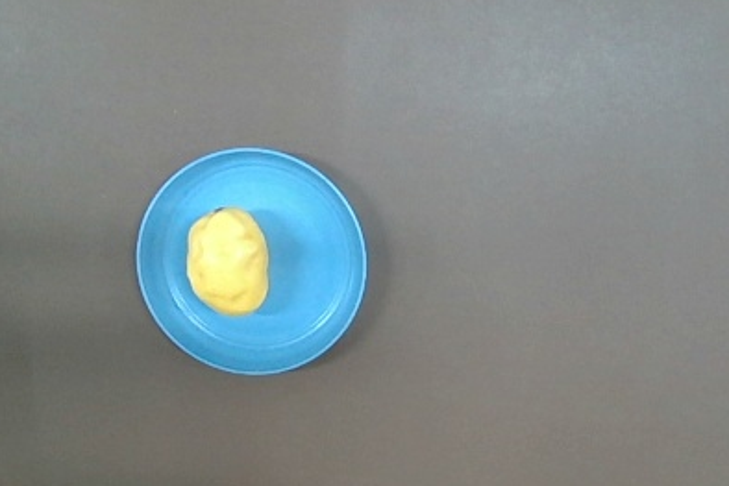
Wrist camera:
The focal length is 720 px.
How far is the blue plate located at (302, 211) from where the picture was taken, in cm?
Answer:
around 62.1 cm
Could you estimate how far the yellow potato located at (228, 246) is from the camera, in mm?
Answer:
around 578 mm
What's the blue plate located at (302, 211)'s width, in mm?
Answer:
around 197 mm
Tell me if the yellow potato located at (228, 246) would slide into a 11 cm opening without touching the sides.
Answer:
yes
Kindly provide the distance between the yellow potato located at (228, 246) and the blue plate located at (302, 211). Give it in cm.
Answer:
around 7.5 cm
